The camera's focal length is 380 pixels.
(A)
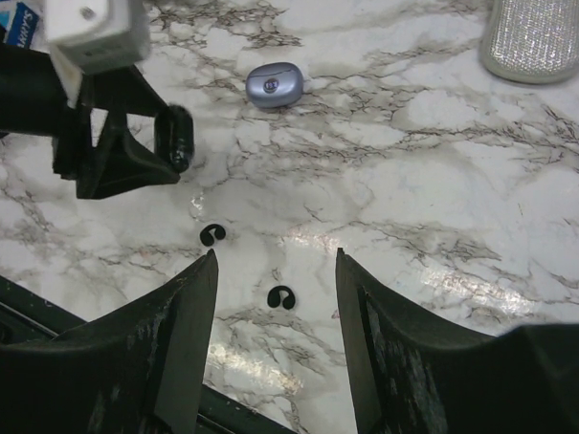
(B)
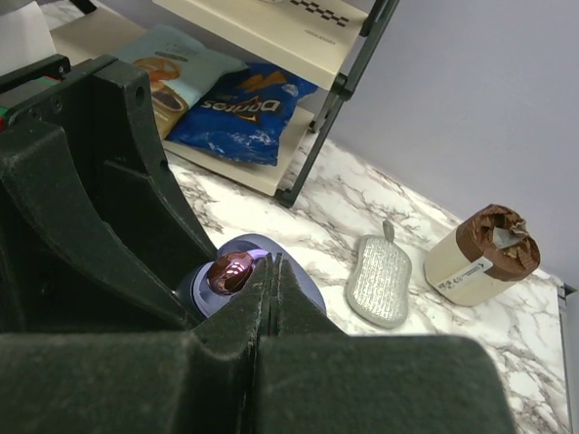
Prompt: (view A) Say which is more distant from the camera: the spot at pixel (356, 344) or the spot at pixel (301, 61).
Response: The spot at pixel (301, 61).

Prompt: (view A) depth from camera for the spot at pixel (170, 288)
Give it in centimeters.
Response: 10.8 cm.

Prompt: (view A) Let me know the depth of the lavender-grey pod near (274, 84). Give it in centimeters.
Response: 39.3 cm.

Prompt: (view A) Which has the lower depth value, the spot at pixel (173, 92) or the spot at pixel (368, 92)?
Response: The spot at pixel (368, 92).

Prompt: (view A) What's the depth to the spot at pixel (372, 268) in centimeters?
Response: 35.1 cm.

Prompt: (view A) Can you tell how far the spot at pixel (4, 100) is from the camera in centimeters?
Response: 22.9 cm.

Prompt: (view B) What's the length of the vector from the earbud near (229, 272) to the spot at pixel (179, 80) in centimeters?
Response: 53.0 cm.

